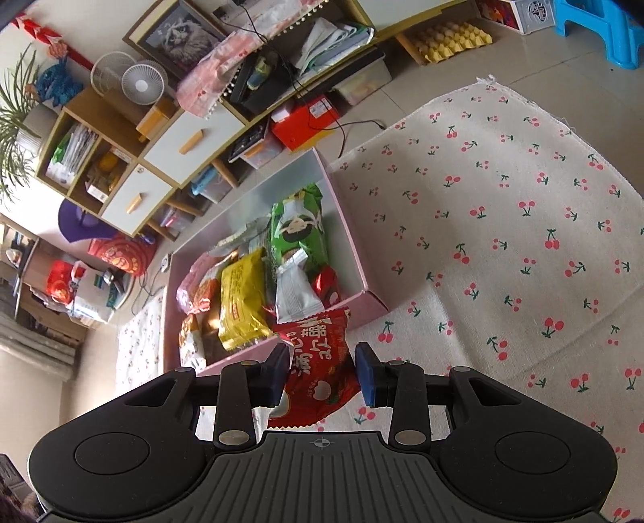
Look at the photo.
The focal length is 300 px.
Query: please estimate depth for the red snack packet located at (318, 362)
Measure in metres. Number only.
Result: 0.124
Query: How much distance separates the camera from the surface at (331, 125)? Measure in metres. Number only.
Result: 0.957
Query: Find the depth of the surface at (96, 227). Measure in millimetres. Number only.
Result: 1121
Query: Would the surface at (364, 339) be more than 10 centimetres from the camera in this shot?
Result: yes
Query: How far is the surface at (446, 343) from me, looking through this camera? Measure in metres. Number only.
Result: 0.197
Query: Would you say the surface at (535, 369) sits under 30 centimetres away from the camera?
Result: yes
